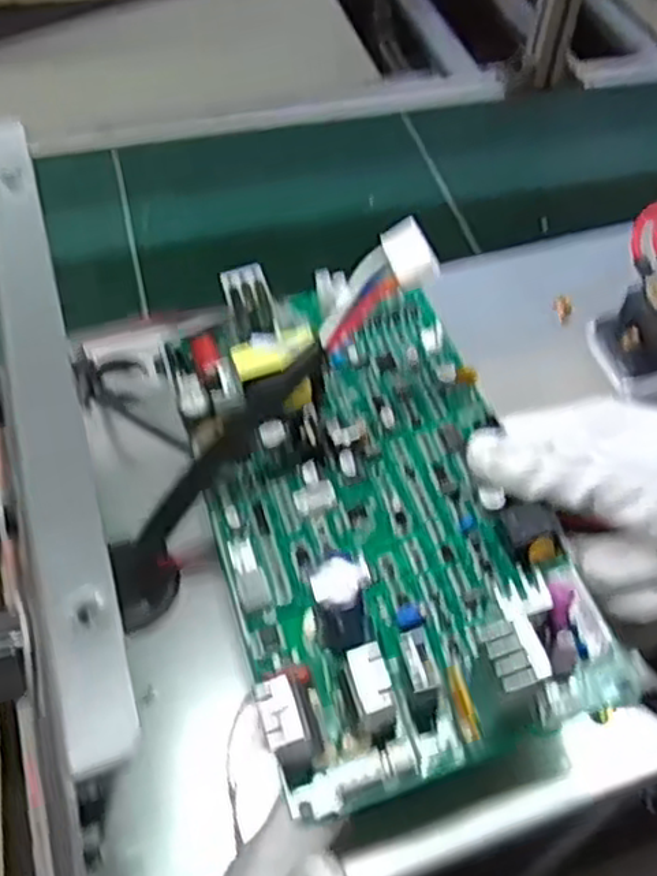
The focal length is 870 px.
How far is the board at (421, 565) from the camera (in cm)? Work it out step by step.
Endpoints: (383, 234), (623, 705)
True size ≈ 19.6 cm
Size in the image = √((623 - 383)² + (705 - 234)²) = 529 px
Depth = focal length · true size / size in the image = 870 · 19.6 / 529 = 32.2 cm
